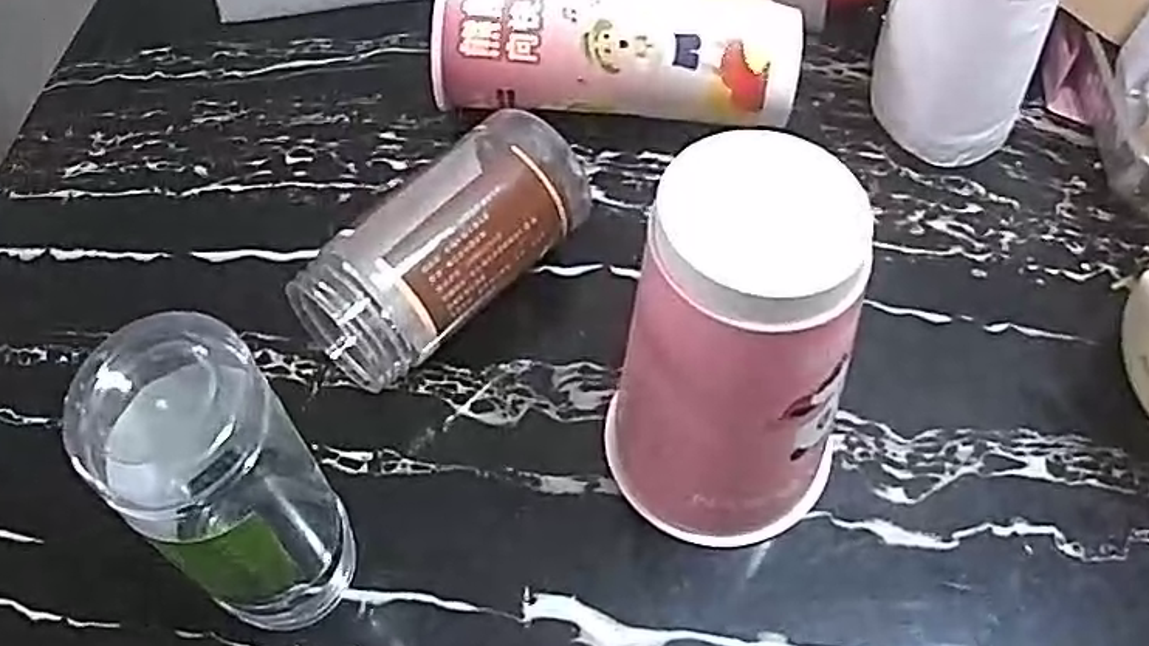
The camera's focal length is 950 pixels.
Compared to 0.02 m, is the brown label at pixel 505,217 wider?

yes

If I'm looking through this camera, how far away is the pink cup at pixel 754,267, in metres?

0.231 m

